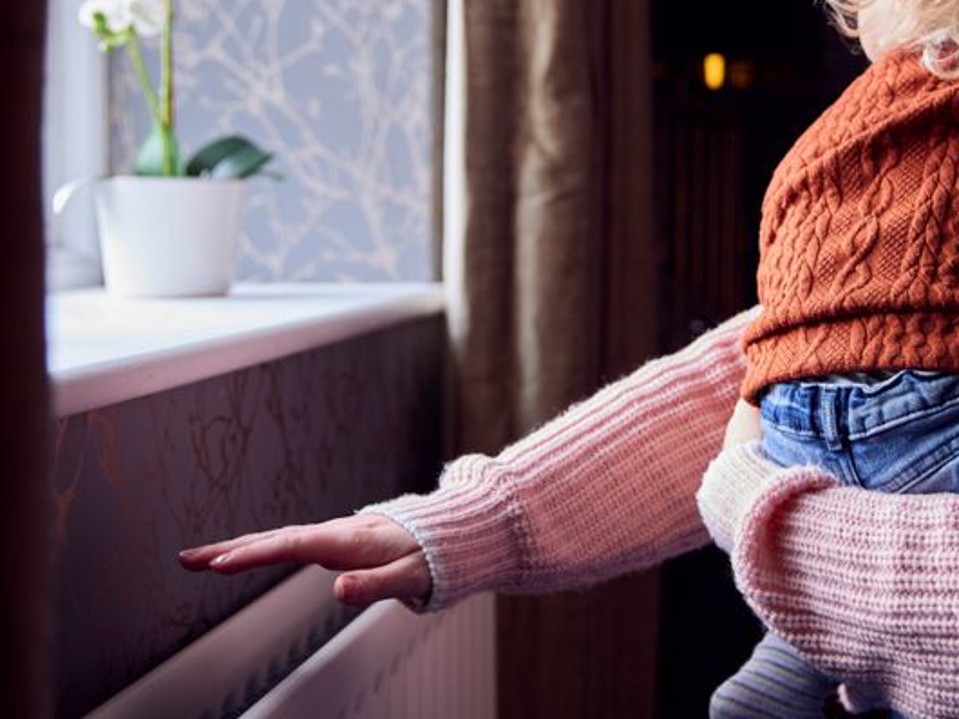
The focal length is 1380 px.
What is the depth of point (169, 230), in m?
1.456
